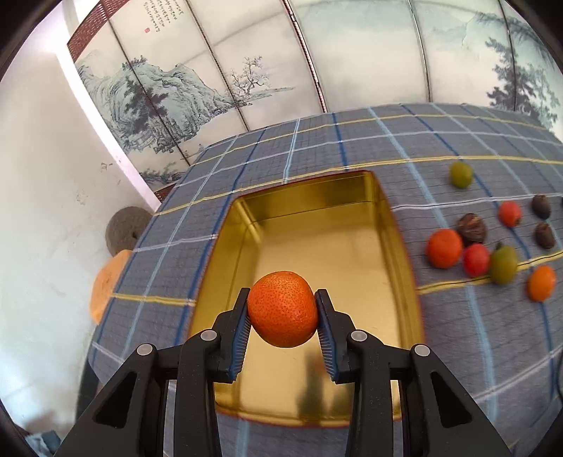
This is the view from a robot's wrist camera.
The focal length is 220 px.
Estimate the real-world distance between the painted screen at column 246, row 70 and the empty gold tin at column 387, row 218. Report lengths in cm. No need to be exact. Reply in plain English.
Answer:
A string stretched from the painted screen at column 246, row 70 to the empty gold tin at column 387, row 218 would measure 103 cm.
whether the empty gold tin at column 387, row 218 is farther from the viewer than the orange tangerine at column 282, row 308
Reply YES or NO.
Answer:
YES
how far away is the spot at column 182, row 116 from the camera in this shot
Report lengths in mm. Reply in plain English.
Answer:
The spot at column 182, row 116 sits 1056 mm from the camera.
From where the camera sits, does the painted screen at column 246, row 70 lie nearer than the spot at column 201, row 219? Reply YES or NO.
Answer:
NO
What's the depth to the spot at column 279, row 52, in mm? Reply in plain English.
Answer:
The spot at column 279, row 52 has a depth from the camera of 662 mm.
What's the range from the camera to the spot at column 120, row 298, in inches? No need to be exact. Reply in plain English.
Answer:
In this image, the depth of the spot at column 120, row 298 is roughly 12 in.
